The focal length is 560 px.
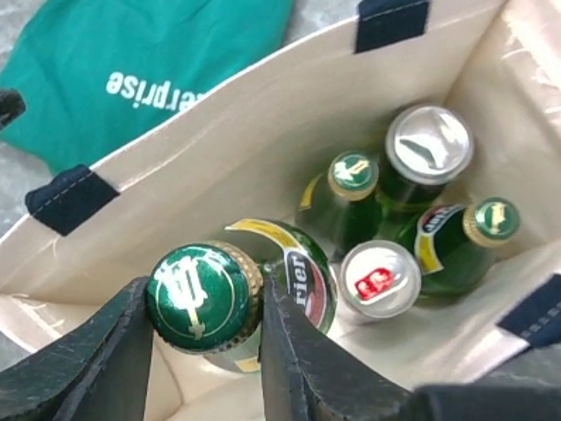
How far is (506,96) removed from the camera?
0.350 m

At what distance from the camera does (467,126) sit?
1.249ft

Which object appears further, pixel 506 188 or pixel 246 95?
pixel 506 188

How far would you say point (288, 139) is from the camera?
0.384 meters

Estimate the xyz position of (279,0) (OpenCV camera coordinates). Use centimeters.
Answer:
(-0.2, -19.4, 51.8)

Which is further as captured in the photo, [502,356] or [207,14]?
[207,14]

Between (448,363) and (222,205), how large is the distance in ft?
0.661

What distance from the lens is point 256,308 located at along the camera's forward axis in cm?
14.4

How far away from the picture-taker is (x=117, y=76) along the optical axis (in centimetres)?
49.9

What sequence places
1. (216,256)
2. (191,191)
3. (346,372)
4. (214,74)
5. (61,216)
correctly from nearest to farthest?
1. (346,372)
2. (216,256)
3. (61,216)
4. (191,191)
5. (214,74)

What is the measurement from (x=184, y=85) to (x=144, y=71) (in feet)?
0.131

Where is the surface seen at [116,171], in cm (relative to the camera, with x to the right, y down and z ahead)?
(-8.4, -2.0, 27.8)

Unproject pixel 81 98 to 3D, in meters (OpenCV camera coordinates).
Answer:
(-0.184, -0.104, 0.498)

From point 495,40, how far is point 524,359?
0.289 m

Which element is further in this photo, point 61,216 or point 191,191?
point 191,191

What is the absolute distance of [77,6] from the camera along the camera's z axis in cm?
53.0

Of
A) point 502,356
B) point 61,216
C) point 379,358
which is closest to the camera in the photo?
point 502,356

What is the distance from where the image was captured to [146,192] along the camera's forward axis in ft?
1.003

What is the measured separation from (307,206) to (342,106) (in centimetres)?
7.9

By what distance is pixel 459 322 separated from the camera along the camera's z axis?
0.361 meters

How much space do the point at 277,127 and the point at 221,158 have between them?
0.151 ft

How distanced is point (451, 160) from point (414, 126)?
0.109 feet

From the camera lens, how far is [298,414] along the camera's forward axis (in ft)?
0.108
